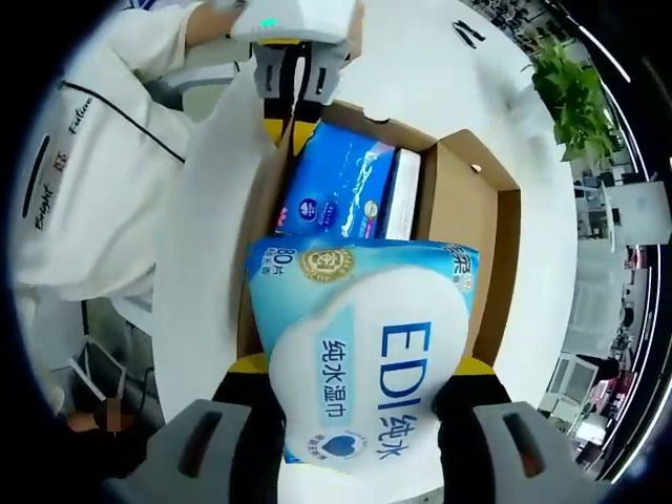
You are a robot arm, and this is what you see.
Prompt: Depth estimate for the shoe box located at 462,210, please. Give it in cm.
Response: approximately 23.3 centimeters

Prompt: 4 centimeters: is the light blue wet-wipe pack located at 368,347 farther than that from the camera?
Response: yep

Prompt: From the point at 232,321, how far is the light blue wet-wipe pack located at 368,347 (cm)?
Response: approximately 23.1 centimeters

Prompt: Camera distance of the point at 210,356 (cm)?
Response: approximately 21.9 centimeters

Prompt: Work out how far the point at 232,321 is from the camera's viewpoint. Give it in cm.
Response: approximately 23.1 centimeters

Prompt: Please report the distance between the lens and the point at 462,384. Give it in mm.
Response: approximately 69 millimeters

